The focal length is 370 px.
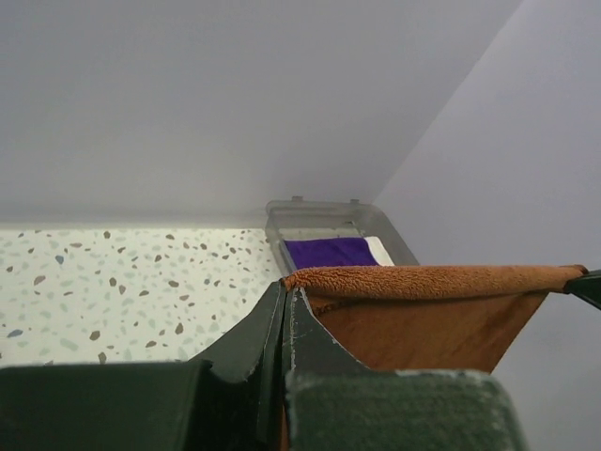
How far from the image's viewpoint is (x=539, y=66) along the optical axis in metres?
0.780

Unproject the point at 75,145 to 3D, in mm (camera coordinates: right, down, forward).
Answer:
(-403, -145, 631)

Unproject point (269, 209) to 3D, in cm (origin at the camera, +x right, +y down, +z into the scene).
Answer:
(-9.4, -4.6, 91.5)

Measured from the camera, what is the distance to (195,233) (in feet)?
2.857

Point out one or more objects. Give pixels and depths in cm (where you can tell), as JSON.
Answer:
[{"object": "clear bin", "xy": [315, 211]}, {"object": "folded purple towel", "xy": [331, 252], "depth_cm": 98.7}]

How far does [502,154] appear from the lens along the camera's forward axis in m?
0.852

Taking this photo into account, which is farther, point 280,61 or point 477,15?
point 477,15

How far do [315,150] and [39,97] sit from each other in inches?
21.25

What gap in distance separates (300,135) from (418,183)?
0.404 meters

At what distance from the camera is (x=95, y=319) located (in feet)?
2.078

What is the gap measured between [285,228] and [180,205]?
0.987 feet

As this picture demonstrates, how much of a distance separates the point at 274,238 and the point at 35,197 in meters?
0.492

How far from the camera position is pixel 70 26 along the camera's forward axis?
50.0 cm

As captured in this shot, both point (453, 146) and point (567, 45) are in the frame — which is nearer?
point (567, 45)

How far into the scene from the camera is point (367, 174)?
104.8 cm

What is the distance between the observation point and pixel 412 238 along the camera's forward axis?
1.066m

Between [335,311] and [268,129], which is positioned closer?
[335,311]

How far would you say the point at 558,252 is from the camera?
30.14 inches
